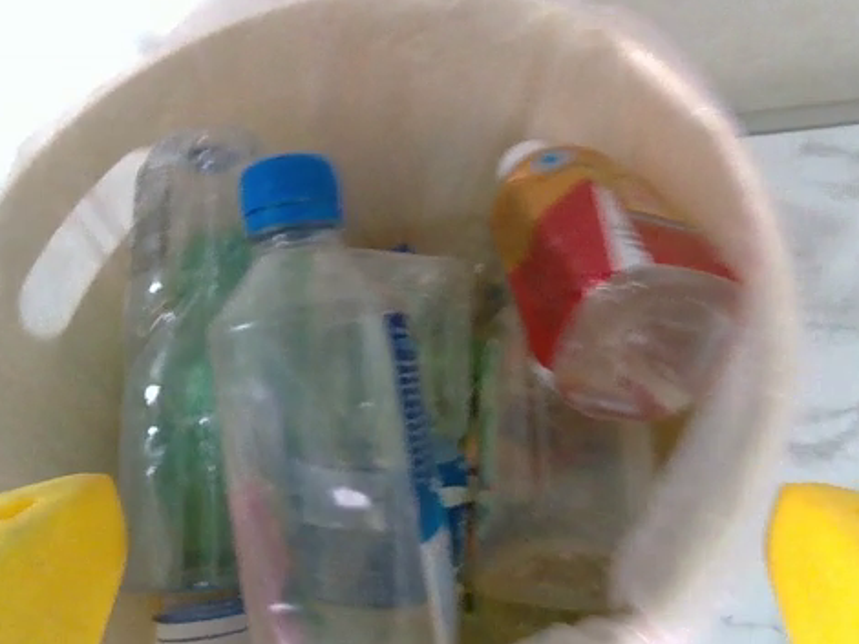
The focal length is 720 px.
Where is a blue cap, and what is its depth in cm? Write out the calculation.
Position in the image: (286, 189)
Edges: (242, 197), (336, 187)
Size in the image = sqrt((336 - 242)^2 + (197 - 187)^2) = 95 px
Real size: about 2.9 cm
Depth = focal length * real size / size in the image = 720 * 2.9 / 95 = 22.0 cm
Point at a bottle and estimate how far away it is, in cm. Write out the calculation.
Position in the image: (346, 580)
Edges: (226, 431), (423, 404)
Size in the image = sqrt((423 - 226)^2 + (431 - 404)^2) = 199 px
Real size: about 5.5 cm
Depth = focal length * real size / size in the image = 720 * 5.5 / 199 = 19.9 cm
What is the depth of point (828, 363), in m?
0.475
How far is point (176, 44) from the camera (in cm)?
28.3
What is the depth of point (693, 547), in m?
0.156
